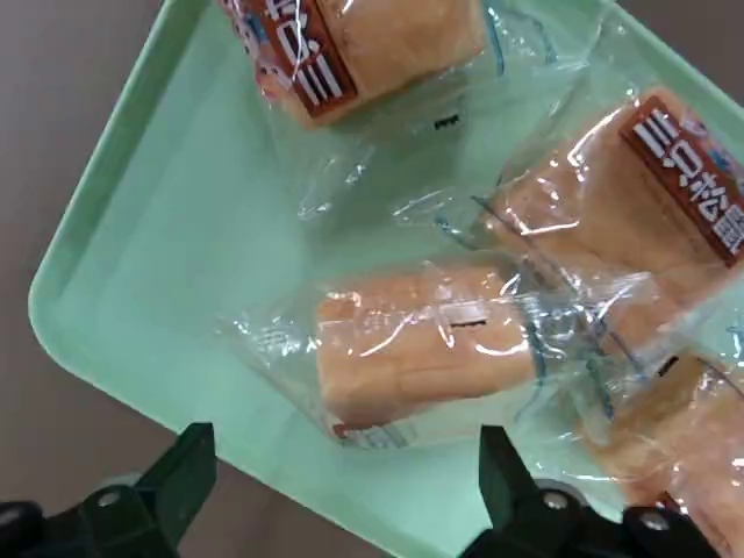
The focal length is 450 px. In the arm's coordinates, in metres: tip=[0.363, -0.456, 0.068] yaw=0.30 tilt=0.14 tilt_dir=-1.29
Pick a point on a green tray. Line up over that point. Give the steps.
Green tray: at (179, 233)
Going straight down, the gripper lands at: (351, 417)
Offset right in the image: about -0.081 m
Offset up in the image: about 0.060 m
Image right, in the arm's axes = (cos(yaw), sin(yaw)) = (cos(0.30), sin(0.30)) = (0.955, 0.296)
Image up, in the arm's axes = (-sin(yaw), cos(yaw)) = (-0.296, 0.955)
Move = offset right * image right + offset up * image up = -0.081 * (0.955, 0.296) + 0.060 * (-0.296, 0.955) = (-0.095, 0.033) m
Target = tip + move = (0.363, -0.456) + (-0.095, 0.033) = (0.268, -0.423) m
Length of the move = sqrt((-0.095)^2 + 0.033^2) = 0.101 m
Lined up already (within 0.02 m)? 0.101 >= 0.02, so no
